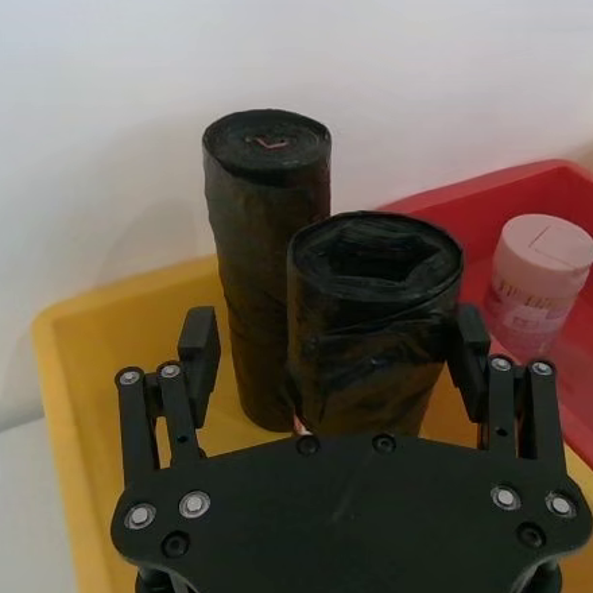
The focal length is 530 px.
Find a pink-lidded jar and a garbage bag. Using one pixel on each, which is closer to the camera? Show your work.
Pink-lidded jar: pixel (543, 254), depth ~ 27.6 cm
Garbage bag: pixel (268, 154), depth ~ 18.1 cm
Compare the depths: 18.1 < 27.6
Closer: garbage bag
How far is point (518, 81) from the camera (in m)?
0.344
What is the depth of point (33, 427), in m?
0.294
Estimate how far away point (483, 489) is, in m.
0.106
